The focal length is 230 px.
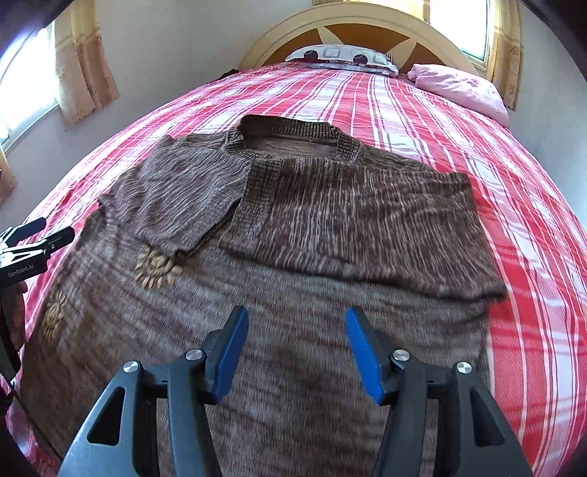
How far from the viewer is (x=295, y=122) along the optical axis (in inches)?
10.44

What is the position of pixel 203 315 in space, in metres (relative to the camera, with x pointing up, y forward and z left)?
(-0.039, 0.129, 0.058)

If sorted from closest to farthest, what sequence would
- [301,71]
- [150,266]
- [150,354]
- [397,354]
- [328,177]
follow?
[397,354] → [150,354] → [150,266] → [328,177] → [301,71]

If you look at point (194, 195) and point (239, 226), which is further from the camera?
point (194, 195)

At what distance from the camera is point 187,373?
0.204ft

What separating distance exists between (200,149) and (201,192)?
0.09 metres

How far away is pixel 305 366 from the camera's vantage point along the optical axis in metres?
0.11

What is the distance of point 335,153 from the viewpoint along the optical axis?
24.8 cm

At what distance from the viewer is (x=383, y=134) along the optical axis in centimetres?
29.8

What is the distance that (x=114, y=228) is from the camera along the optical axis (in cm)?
18.4

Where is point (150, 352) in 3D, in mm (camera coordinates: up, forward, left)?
(-63, 111, 92)

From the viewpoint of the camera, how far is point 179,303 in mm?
134

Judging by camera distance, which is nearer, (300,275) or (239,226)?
(300,275)

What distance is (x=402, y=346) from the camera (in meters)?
0.11

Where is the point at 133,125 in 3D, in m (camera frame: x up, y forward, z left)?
(0.382, 0.466, 0.488)

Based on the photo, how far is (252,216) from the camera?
0.18 m

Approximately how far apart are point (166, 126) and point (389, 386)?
570 mm

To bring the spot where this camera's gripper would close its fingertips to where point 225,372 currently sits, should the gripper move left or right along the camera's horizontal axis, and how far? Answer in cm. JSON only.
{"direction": "left", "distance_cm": 2.7}

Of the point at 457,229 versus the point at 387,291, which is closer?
the point at 387,291

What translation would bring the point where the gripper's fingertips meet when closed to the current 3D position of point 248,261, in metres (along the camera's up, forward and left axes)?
(0.030, 0.026, 0.034)

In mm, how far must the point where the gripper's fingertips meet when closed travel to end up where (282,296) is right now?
15

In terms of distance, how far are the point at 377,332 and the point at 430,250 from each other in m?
0.10

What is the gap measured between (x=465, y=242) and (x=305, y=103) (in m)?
0.42

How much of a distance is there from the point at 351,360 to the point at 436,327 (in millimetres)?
55

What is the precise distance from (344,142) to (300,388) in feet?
0.80

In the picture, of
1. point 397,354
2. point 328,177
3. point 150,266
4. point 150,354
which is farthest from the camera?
point 328,177

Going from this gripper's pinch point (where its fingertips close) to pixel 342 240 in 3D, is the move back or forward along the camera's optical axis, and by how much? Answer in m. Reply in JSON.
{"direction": "forward", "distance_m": 0.030}
